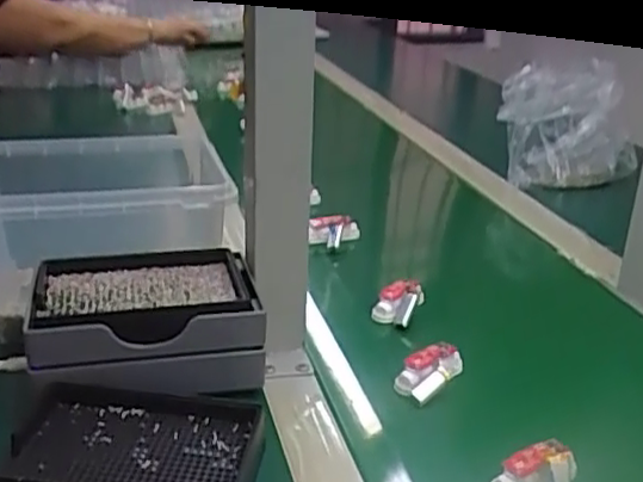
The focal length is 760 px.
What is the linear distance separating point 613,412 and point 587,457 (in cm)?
5.0

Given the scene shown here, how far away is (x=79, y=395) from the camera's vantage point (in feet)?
1.548

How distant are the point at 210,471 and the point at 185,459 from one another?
0.018 meters

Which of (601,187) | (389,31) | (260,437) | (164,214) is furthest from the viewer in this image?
(389,31)

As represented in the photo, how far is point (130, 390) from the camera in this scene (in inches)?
18.43

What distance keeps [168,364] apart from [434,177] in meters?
1.996

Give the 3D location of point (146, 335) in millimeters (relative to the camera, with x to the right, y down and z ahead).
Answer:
(-112, 61, 482)

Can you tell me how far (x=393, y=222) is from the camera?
2.388 m

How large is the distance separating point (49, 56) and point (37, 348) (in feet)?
5.422

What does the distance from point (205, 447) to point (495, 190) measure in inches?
25.45

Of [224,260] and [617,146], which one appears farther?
[617,146]

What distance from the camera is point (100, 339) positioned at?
18.64 inches

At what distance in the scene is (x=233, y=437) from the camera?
1.467ft

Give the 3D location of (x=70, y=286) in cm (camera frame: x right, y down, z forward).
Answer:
(-17.7, 3.3, 53.2)

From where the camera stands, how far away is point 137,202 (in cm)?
53.6

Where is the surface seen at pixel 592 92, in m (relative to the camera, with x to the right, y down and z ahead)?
(0.343, -0.188, 0.972)

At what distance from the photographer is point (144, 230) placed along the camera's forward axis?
550 mm

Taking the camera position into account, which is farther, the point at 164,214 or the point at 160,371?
the point at 164,214

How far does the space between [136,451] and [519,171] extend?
670 mm

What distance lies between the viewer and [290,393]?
0.537 metres

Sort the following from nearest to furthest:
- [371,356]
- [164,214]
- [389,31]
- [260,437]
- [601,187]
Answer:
[260,437], [164,214], [371,356], [601,187], [389,31]

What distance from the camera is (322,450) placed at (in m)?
0.473

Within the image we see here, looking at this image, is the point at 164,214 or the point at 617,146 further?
the point at 617,146
